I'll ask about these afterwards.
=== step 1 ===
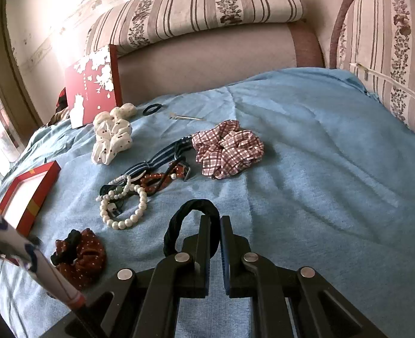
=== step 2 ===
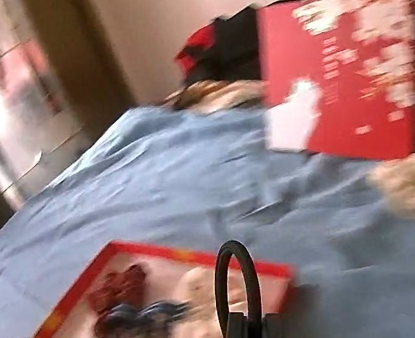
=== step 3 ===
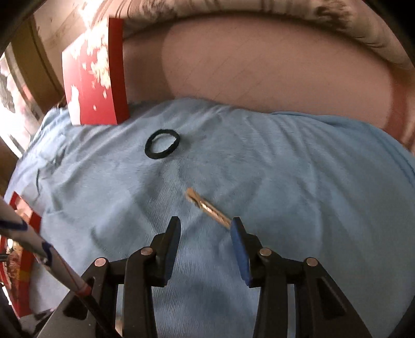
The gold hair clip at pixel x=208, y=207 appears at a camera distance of 6.1 inches.
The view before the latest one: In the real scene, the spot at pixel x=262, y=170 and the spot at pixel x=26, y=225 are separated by 19.4 inches, point to point.
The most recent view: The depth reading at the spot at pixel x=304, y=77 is 7.2 inches.
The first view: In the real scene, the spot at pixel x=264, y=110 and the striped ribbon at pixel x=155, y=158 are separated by 7.9 inches, point to point.
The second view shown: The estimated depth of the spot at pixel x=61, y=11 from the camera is 44.6 inches.
